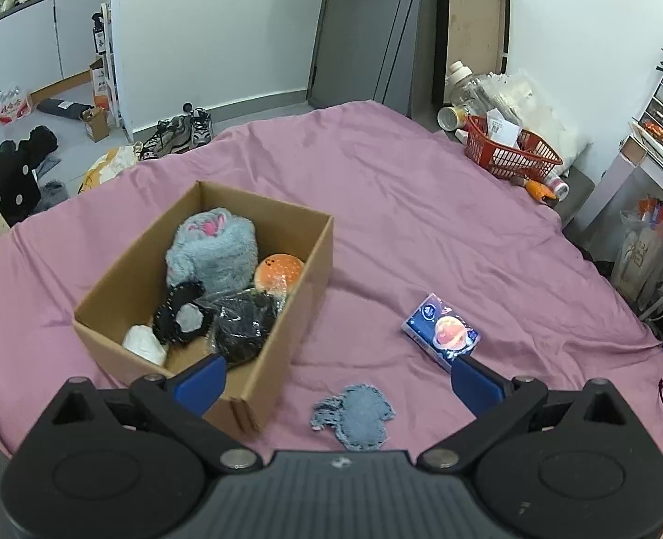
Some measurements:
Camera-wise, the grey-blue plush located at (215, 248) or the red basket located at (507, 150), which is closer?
grey-blue plush

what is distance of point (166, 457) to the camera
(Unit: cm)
5.5

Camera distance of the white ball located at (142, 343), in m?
0.266

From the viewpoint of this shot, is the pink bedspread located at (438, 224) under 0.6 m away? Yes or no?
Yes.

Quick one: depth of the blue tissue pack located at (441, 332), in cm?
32.6

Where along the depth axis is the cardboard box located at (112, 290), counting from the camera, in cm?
25.0

